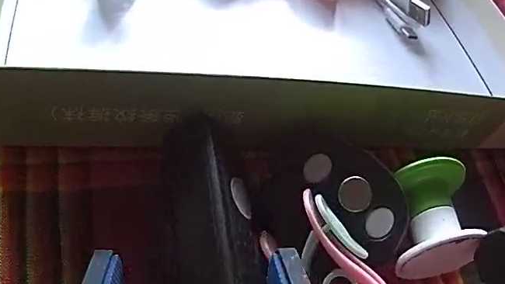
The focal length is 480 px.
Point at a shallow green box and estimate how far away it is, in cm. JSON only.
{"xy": [255, 122], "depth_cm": 15.3}
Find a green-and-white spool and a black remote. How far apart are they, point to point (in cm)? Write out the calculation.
Green-and-white spool: pixel (430, 216), depth ≈ 14.1 cm
Black remote: pixel (213, 243), depth ≈ 12.2 cm
Gap in the image plane ≈ 7.2 cm
Depth gap = 14.1 − 12.2 = 1.9 cm
Total distance = √(gap in the image plane² + depth gap²) = √(7.2² + 1.9²) = 7.4 cm
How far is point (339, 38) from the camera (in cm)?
21.8
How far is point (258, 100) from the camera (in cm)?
14.3
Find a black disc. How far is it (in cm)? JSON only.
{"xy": [341, 200], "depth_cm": 13.8}
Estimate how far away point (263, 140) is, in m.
0.162
